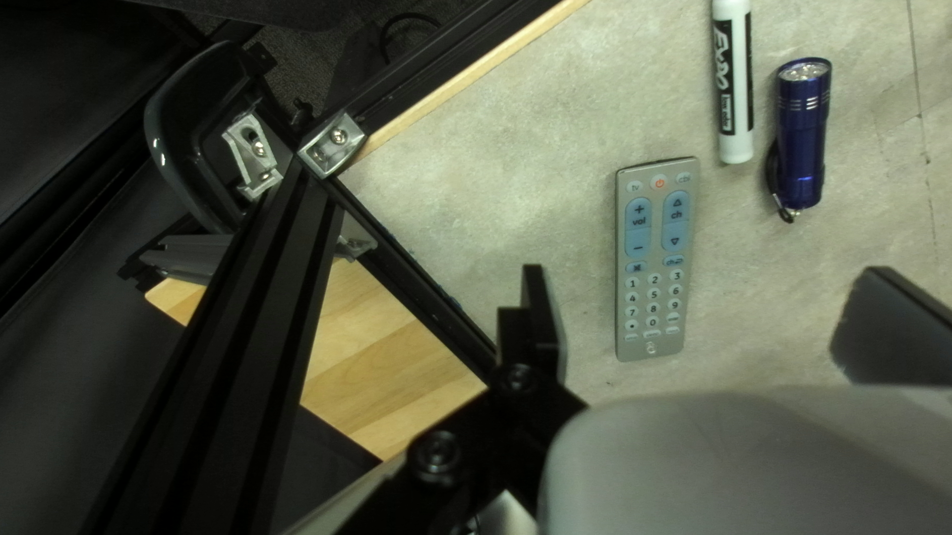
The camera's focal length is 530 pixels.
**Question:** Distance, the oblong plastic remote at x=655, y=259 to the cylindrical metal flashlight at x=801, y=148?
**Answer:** Just about 10.1 centimeters.

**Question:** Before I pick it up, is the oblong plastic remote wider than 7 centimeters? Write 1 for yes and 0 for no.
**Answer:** 0

